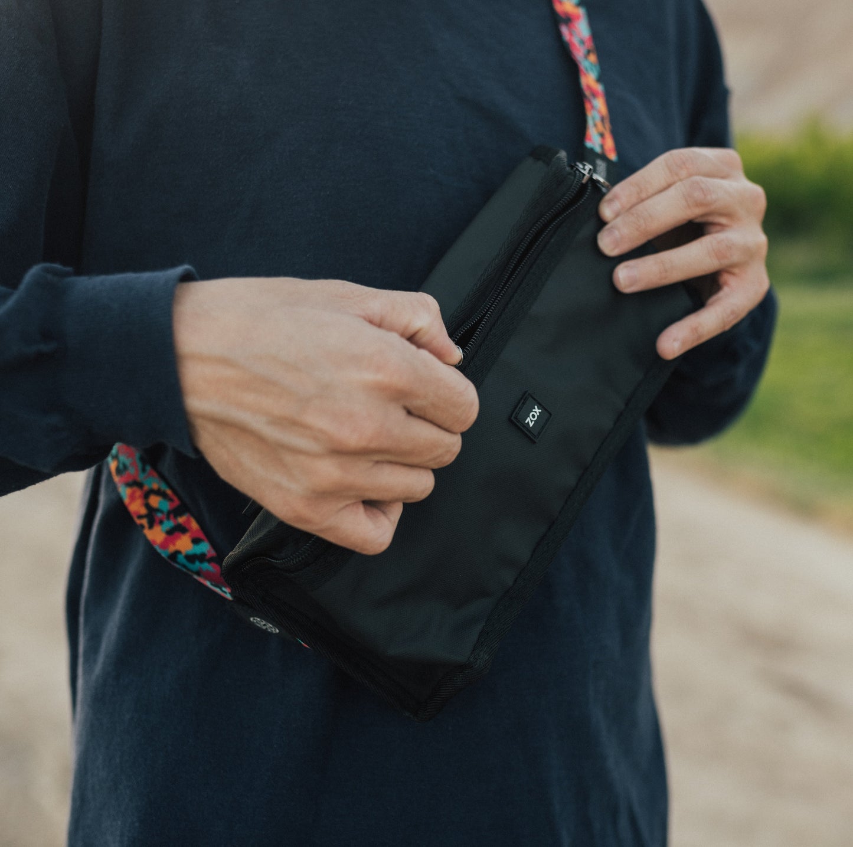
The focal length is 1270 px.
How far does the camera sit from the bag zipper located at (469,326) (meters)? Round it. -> 0.54
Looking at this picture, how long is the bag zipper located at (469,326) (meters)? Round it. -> 0.24
